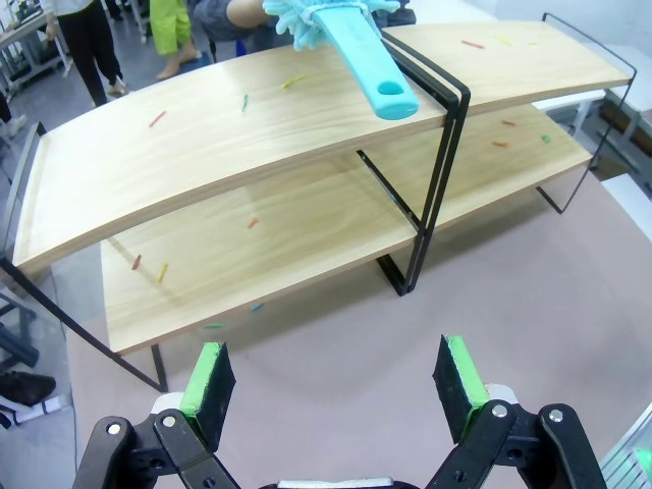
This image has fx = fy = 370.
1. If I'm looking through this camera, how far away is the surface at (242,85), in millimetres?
336
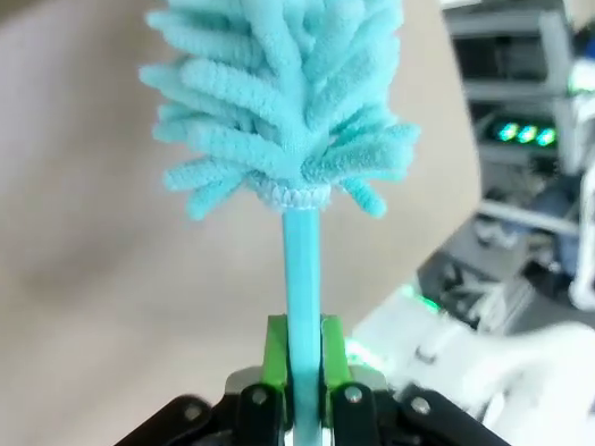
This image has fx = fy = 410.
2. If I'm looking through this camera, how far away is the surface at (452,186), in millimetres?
527
